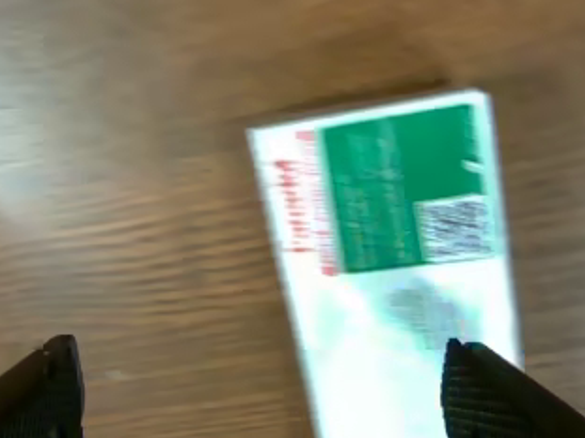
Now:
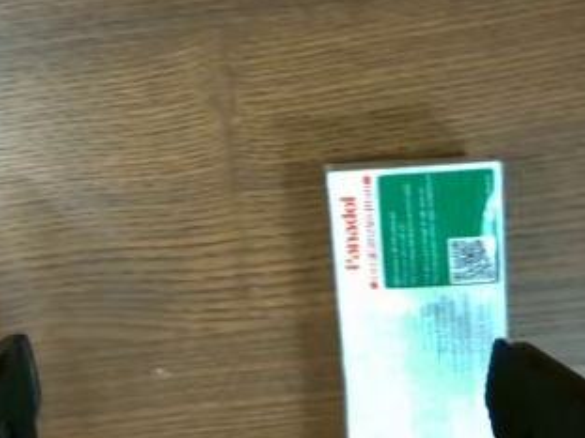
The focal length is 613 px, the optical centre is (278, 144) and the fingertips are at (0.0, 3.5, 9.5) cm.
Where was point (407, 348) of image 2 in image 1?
[380, 348]
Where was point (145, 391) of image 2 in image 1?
[103, 396]
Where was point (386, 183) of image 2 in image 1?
[333, 137]
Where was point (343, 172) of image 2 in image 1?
[273, 128]
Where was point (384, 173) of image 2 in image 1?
[329, 125]
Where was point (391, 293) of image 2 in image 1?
[351, 279]
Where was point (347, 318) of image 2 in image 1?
[300, 314]
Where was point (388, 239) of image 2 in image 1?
[342, 211]
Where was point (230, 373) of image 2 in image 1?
[195, 371]
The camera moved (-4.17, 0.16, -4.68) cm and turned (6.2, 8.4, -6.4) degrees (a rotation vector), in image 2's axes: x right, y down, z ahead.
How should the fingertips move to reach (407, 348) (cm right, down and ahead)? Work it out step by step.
In image 1: (380, 348)
Lens distortion: small
Without the rotation = (380, 348) rotated by (-6.2, -8.4, 6.4) degrees = (264, 427)
Disparity in x = 264 - 407 = -143 px
Pixels from centre = 264 - 278 = -14 px
Depth = (focal length · move right - pixels from centre · move ahead) / disparity = (613 · (-4.17) - (-14) · (-4.68)) / (-143) = (-2556.21 - 65.52) / (-143) = -2621.73 / (-143) = 18.3 cm
Right of the camera = (x - centre x) · depth / focal length = (407 - 278) · 18.3 / 613 = 3.9 cm
Down from the camera = (y - centre y) · depth / focal length = (348 - 144) · 18.3 / 613 = 6.1 cm
Offset = (right, down, depth) - fingertips = (3.9, 6.1, 18.3) - (0.0, 3.5, 9.5) = (3.9, 2.6, 8.8) cm
Would the fingertips close on that exact spot? no
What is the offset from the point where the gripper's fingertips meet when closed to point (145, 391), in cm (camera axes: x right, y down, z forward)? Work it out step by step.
In image 1: (103, 396)
Lens distortion: small
Without the rotation = (103, 396) rotated by (-6.2, -8.4, 6.4) degrees = (-47, 467)
Disparity in x = -47 - 145 = -192 px
Pixels from centre = -47 - 278 = -325 px
Depth = (focal length · move right - pixels from centre · move ahead) / disparity = (613 · (-4.17) - (-325) · (-4.68)) / (-192) = (-2556.21 - 1521) / (-192) = -4077.21 / (-192) = 21.2 cm
Right of the camera = (x - centre x) · depth / focal length = (145 - 278) · 21.2 / 613 = -4.6 cm
Down from the camera = (y - centre y) · depth / focal length = (391 - 144) · 21.2 / 613 = 8.5 cm
Offset = (right, down, depth) - fingertips = (-4.6, 8.5, 21.2) - (0.0, 3.5, 9.5) = (-4.6, 5.0, 11.7) cm
Would the fingertips close on that exact spot? no
